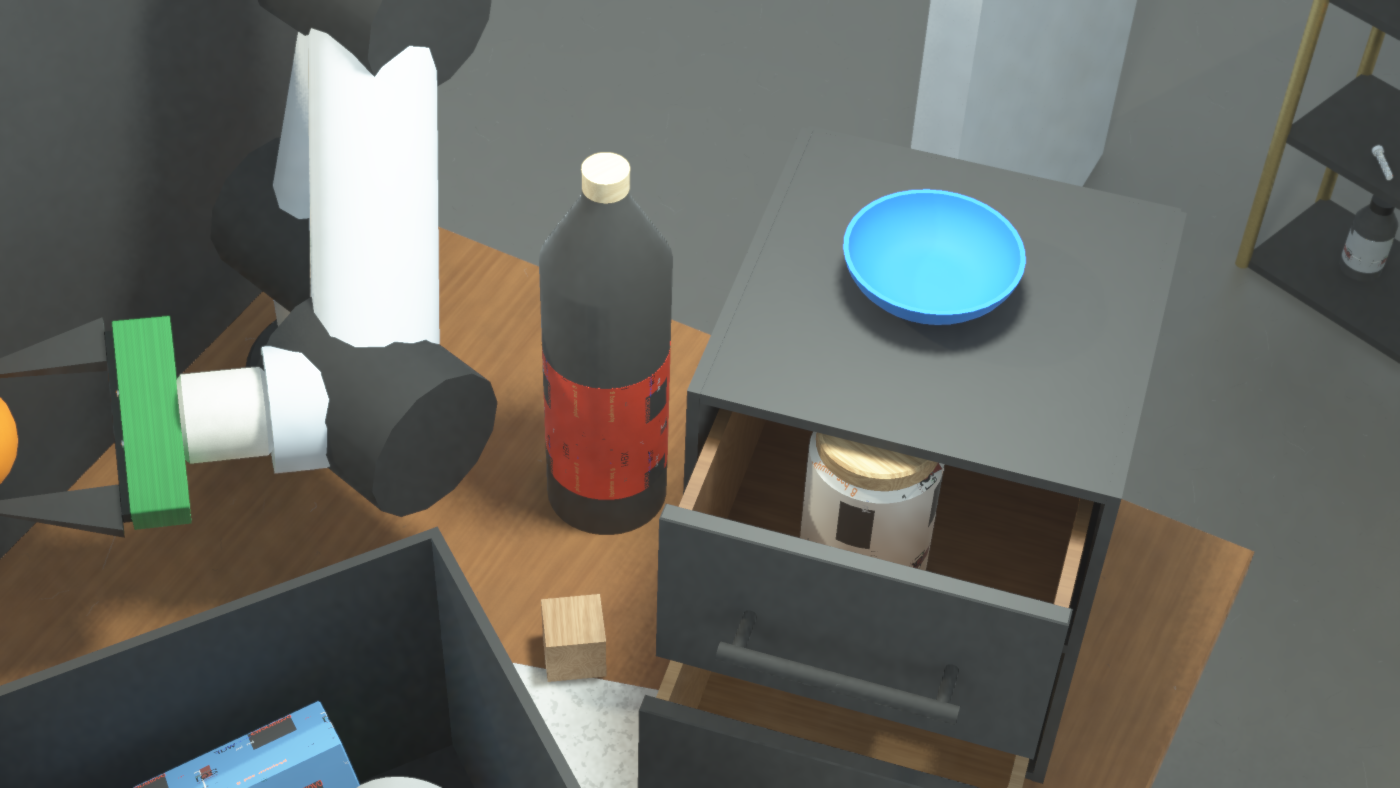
To grasp the cube located at (573, 637), the gripper must open about 0.04 metres.
The distance from the camera to the bottle is 1.38 metres.
For the bottle, the width is 0.09 metres.
From the viewpoint of this photo, the cube located at (573, 637) is 1.40 metres away.
